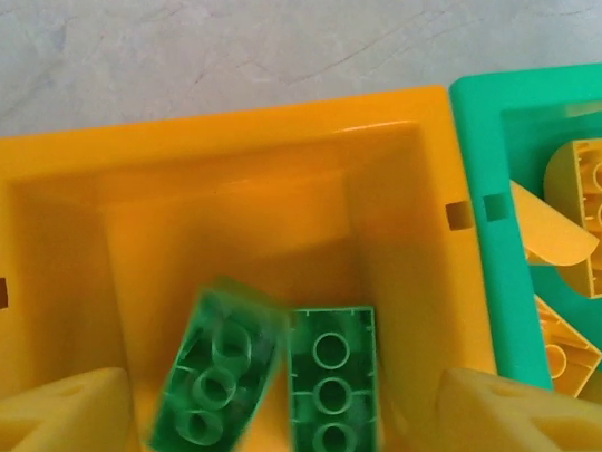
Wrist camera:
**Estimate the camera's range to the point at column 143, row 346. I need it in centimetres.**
16.4

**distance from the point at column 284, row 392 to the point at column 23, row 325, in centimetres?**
10.8

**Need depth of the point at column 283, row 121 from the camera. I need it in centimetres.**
10.8

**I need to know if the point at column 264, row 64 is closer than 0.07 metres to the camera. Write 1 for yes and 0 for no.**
0

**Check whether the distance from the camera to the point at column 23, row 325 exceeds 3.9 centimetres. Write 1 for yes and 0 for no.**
1

